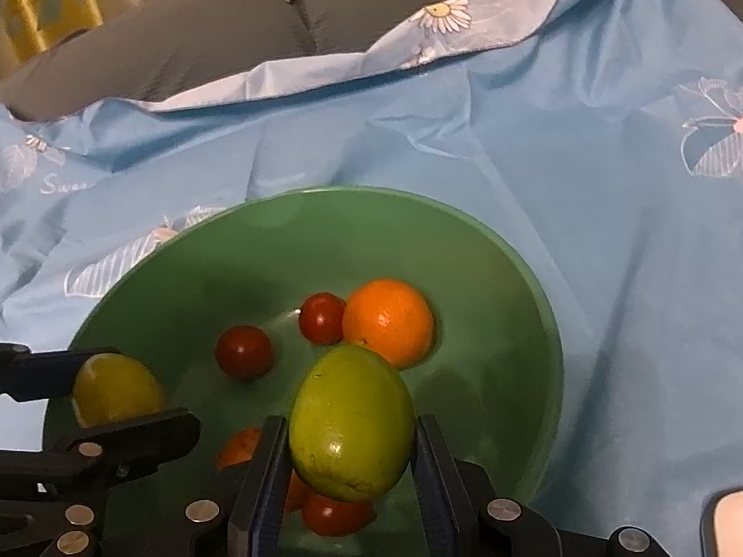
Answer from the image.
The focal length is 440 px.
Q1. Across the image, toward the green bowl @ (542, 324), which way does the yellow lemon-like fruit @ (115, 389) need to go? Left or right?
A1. right

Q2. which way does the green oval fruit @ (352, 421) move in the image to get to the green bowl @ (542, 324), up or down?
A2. up

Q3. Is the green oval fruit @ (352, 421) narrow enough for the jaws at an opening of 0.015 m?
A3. no

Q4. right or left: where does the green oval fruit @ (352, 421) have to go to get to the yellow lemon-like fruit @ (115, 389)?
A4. left

